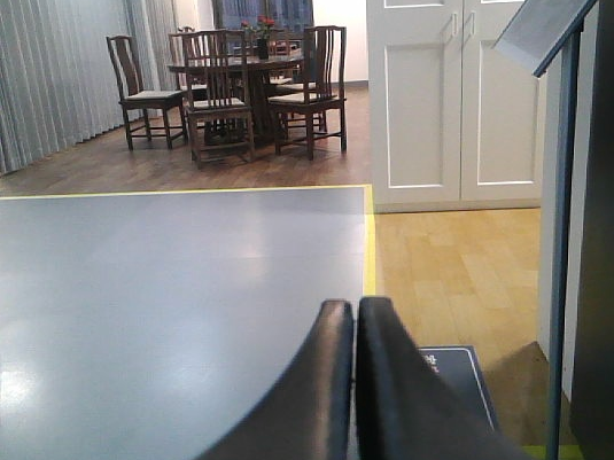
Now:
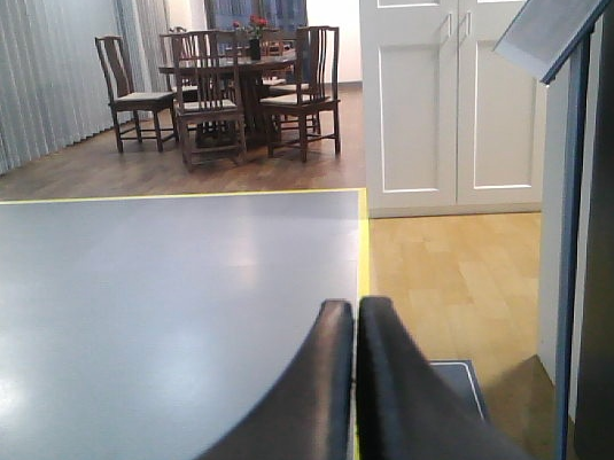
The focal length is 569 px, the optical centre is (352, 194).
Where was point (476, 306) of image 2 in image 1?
[479, 297]
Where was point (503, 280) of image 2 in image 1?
[505, 272]
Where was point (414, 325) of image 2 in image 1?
[419, 314]
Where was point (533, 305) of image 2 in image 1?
[533, 296]
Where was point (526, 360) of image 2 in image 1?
[526, 346]
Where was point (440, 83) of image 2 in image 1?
[444, 81]
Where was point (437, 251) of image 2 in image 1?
[441, 245]
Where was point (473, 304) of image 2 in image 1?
[475, 295]
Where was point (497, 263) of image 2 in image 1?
[499, 256]
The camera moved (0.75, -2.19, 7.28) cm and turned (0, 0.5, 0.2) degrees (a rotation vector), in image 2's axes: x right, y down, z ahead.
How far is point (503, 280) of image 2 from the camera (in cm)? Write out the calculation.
Match in image 1: (505, 272)
Lens distortion: small
Without the rotation = (505, 272) rotated by (0, -0.5, -0.2) degrees = (500, 271)
Disparity in y = 271 - 280 = -9 px, too small to triangulate
Depth by eye ≈ 225.5 cm
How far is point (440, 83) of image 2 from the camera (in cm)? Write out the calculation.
Match in image 1: (444, 81)
Lens distortion: small
Without the rotation = (444, 81) rotated by (0, -0.5, -0.2) degrees = (439, 81)
Disparity in y = 81 - 83 = -2 px, too small to triangulate
Depth by eye ≈ 268.1 cm
